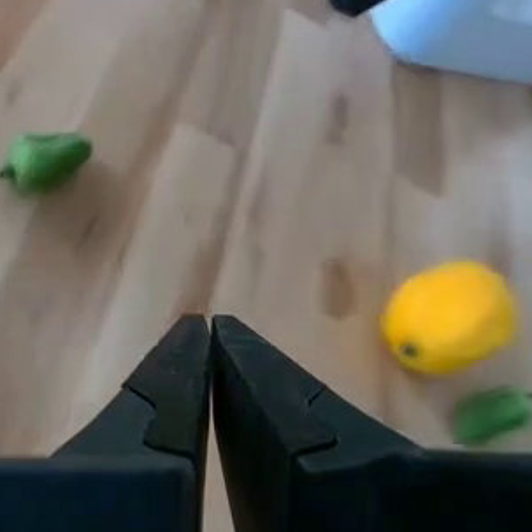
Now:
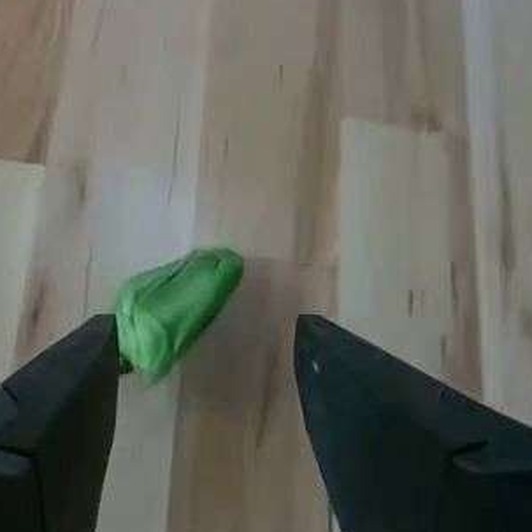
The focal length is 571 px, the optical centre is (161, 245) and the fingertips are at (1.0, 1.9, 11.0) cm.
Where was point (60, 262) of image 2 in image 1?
out of view
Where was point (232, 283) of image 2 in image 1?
[84, 151]
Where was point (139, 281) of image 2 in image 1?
[33, 133]
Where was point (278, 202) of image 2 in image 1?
[126, 144]
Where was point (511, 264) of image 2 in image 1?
[254, 223]
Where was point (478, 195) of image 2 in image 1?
[245, 184]
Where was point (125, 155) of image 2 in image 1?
[45, 91]
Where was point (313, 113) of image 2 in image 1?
[160, 113]
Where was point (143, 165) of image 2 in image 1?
[54, 98]
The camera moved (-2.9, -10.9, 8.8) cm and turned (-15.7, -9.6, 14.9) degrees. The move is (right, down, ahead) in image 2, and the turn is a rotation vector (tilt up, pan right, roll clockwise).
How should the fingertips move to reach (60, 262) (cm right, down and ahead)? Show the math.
In image 1: out of view, so can't triangulate
Depth by eye ≈ 15.6 cm
Right of the camera = (x − centre x) × depth ÷ focal length = (60 − 161) × 15.6 ÷ 571 = -2.8 cm
Down from the camera = (y − centre y) × depth ÷ focal length = (262 − 245) × 15.6 ÷ 571 = 0.5 cm
Offset = (right, down, depth) − fingertips = (-2.8, 0.5, 15.6) − (1.0, 1.9, 11.0) = (-3.8, -1.4, 4.6) cm
Between the fingers? no
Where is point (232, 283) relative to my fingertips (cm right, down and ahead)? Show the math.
In image 1: (84, 151)
Lens distortion: small
With the camera's turn undone = (84, 151) rotated by (15.7, 9.6, -14.9) degrees = (133, -5)
Parallax in y = -5 − 283 = -288 px
Pixels from centre = -5 − 245 = -250 px
Depth = (focal length × move down − pixels from centre × move ahead) ÷ parallax = (571 × (-10.9) − (-250) × 8.8) ÷ (-288) = (-6223.9 − (-2200)) ÷ (-288) = -4023.9 ÷ (-288) = 14.0 cm
Right of the camera = (x − centre x) × depth ÷ focal length = (232 − 161) × 14.0 ÷ 571 = 1.7 cm
Down from the camera = (y − centre y) × depth ÷ focal length = (283 − 245) × 14.0 ÷ 571 = 0.9 cm
Offset = (right, down, depth) − fingertips = (1.7, 0.9, 14.0) − (1.0, 1.9, 11.0) = (0.7, -1.0, 3.0) cm
Between the fingers? no
